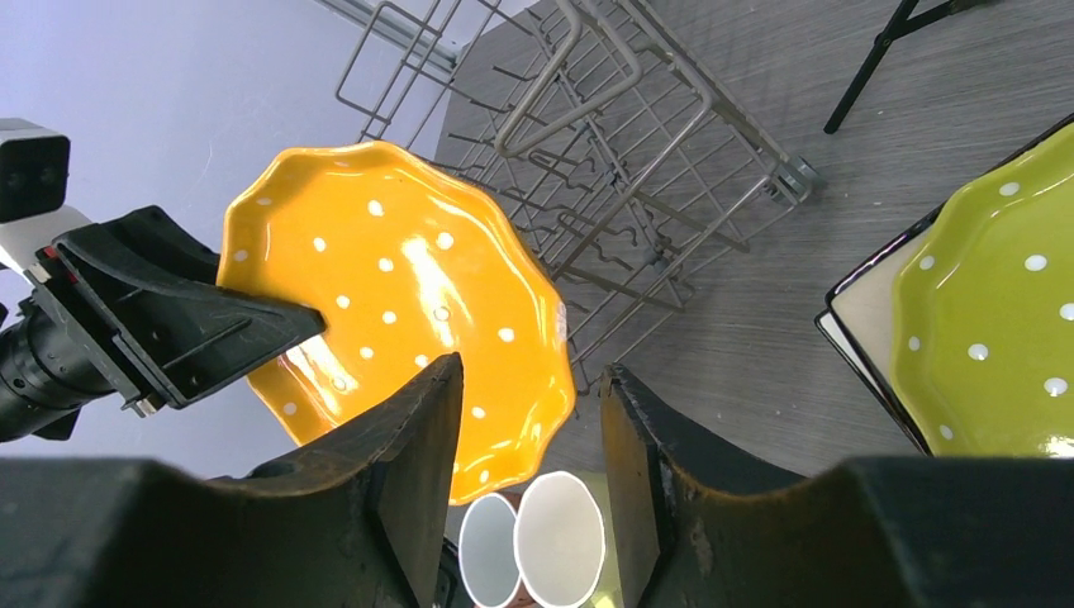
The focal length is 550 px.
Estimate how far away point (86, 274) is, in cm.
25.8
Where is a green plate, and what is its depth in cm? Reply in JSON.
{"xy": [982, 351], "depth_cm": 26.0}
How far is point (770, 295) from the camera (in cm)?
39.2
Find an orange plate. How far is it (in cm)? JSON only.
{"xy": [367, 240], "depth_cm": 26.1}
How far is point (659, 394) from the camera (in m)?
0.446
